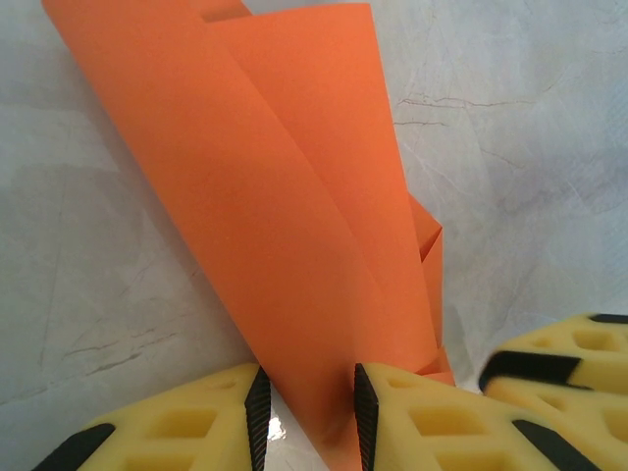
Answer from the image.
In the image from the wrist camera, what shift lines the gripper up on the bright orange paper sheet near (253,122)? Roughly is fine. -> Left by 1 centimetre / up by 6 centimetres.
fingertips to the bright orange paper sheet, forward component along the tool axis only? Roughly is fine. -> 1 centimetre.
